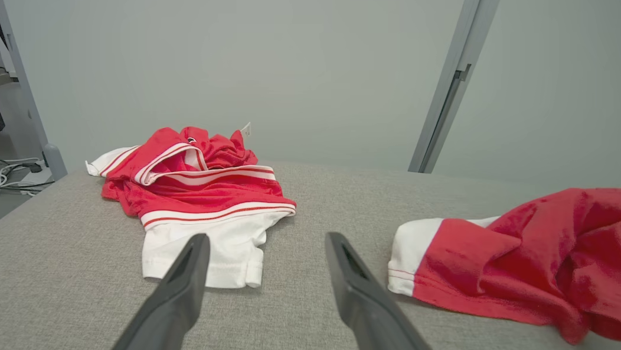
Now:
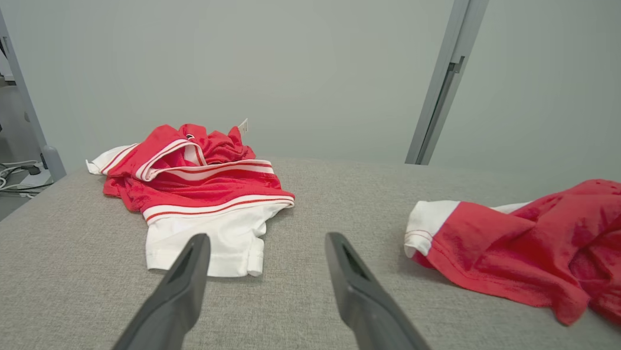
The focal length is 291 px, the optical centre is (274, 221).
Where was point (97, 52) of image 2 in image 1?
[101, 51]
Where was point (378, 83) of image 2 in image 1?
[383, 89]
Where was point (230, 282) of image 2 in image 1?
[227, 293]
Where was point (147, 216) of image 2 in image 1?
[145, 221]
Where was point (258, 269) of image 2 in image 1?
[256, 280]
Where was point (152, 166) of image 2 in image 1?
[151, 170]
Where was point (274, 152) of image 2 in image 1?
[276, 156]
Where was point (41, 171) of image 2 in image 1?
[42, 169]
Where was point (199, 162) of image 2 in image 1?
[199, 167]
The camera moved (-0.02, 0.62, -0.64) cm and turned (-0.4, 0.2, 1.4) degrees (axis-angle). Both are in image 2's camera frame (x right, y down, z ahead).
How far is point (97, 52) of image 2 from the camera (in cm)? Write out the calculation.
Same point in image 1: (101, 51)
Lens distortion: small
Corrected for the turn = (101, 51) rotated by (0.4, -0.2, -1.4) degrees = (95, 52)
Shift in x = 95 − 97 = -2 px, too small to triangulate
Depth ≈ 63.8 cm
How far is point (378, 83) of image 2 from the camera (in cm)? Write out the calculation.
Same point in image 1: (383, 89)
Lens distortion: small
Corrected for the turn = (383, 89) rotated by (0.4, -0.2, -1.4) degrees = (379, 84)
Shift in x = 379 − 378 = 1 px, too small to triangulate
Depth ≈ 64.1 cm
